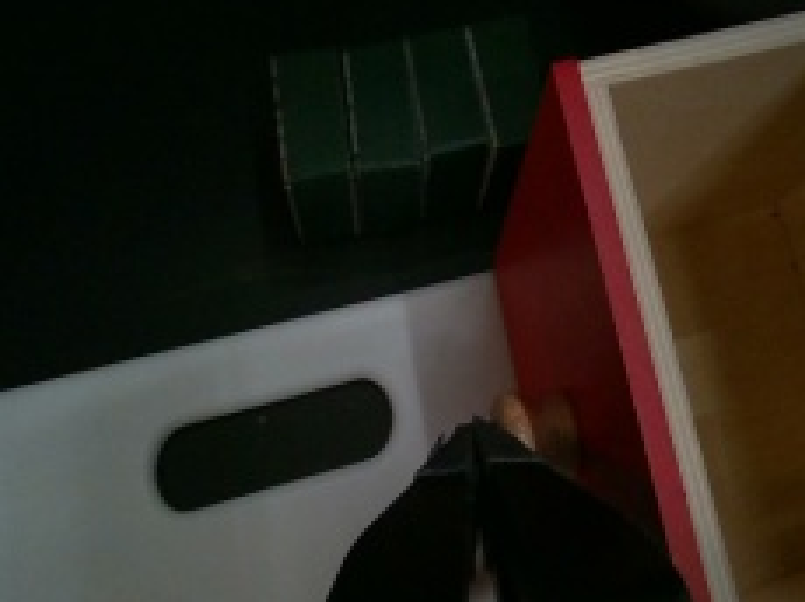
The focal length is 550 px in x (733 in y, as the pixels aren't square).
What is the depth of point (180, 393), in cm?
19.8
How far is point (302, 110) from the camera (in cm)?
18.0
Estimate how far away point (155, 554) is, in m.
0.188
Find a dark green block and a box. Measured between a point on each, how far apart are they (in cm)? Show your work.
Dark green block: pixel (309, 92), depth ≈ 18.2 cm
Box: pixel (698, 253), depth ≈ 21.6 cm
Difference in the image plane ≈ 14.8 cm
Depth difference = 21.6 − 18.2 = 3.4 cm
Straight-line distance = √(difference in the image plane² + depth difference²) = √(14.8² + 3.4²) = 15.2 cm
